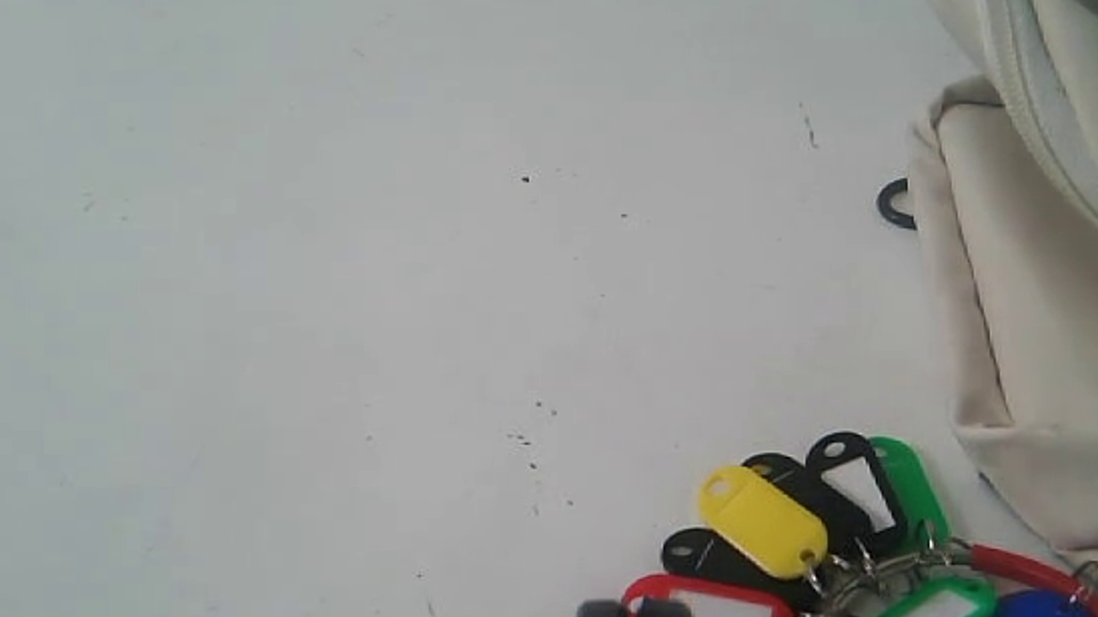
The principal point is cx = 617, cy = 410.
Question: From the gripper camera's point of view, where exactly is the yellow tag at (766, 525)? Please answer with x, y, z in mm using the axes x forward, y left, z up.
Answer: (278, -42, -33)

